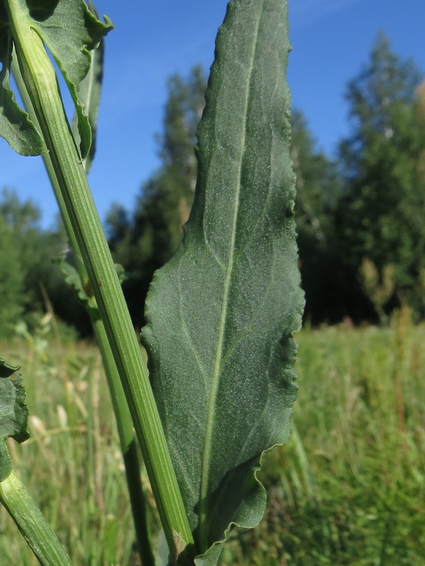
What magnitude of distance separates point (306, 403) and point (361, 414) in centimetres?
31

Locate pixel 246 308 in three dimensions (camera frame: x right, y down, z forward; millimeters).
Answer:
(26, 20, 564)

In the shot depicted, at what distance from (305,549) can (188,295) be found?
127cm

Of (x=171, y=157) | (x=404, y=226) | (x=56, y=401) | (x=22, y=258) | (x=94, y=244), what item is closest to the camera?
(x=94, y=244)

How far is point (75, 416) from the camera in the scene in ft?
6.55

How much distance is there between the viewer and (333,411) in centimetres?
272

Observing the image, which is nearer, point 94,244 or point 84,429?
point 94,244

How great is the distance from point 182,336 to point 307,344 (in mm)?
4505

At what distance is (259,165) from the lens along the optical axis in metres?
0.55

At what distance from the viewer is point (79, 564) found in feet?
5.10

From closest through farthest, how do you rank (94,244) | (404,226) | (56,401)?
1. (94,244)
2. (56,401)
3. (404,226)

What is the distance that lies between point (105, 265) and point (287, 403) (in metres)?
0.16

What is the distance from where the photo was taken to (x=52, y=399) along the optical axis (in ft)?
8.07

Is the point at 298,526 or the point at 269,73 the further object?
the point at 298,526

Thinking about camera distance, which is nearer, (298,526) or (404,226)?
(298,526)

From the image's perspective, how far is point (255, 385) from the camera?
55 centimetres

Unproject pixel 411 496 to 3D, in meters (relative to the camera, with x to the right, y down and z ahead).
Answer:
(0.46, 0.50, 1.71)

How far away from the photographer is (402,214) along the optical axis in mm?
24465

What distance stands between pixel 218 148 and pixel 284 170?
53 mm

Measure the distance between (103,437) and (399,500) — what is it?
77 cm

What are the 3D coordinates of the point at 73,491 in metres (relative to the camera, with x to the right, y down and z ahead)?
(-0.33, 0.50, 1.72)

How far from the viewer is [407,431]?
7.13 feet

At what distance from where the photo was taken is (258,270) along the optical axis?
56 cm
